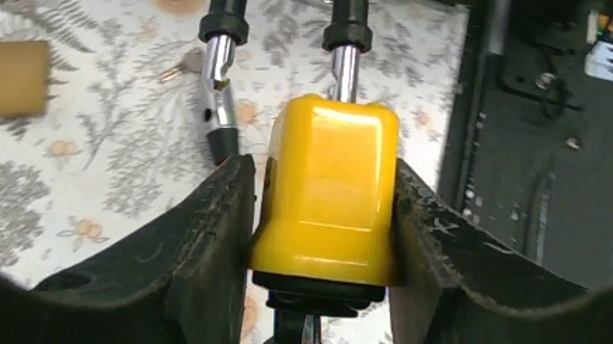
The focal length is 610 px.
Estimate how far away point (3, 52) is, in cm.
43.3
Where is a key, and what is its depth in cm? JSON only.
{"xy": [171, 73], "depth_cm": 45.9}
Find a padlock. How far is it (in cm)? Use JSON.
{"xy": [10, 63], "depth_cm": 43.0}
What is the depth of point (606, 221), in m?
0.451
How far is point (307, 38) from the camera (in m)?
0.487
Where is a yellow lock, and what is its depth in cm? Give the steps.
Location: (320, 242)
Edges: (320, 280), (341, 103)
Apparent size = √((341 - 320)² + (280 - 103)²) = 178 px
Physical size ≈ 3.3 cm
Distance = focal length × physical size / apparent size = 610 × 3.3 / 178 = 11.3 cm
